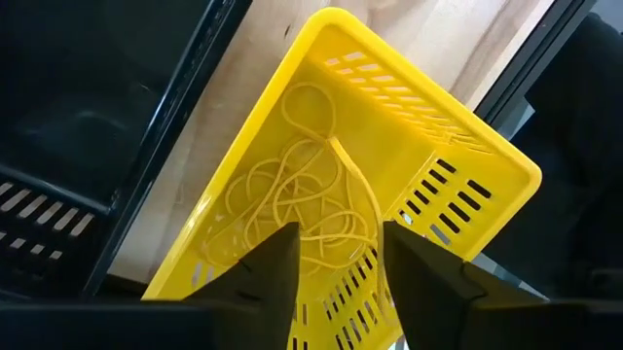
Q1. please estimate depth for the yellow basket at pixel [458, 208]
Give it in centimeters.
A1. Roughly 15 centimeters

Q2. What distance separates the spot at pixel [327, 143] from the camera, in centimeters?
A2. Roughly 16 centimeters

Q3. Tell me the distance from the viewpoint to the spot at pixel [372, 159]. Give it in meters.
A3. Roughly 0.17 meters

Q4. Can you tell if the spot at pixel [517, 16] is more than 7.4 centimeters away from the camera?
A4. Yes

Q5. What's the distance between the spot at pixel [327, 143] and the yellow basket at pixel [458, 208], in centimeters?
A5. Roughly 7 centimeters

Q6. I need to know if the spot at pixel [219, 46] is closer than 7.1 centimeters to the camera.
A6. No

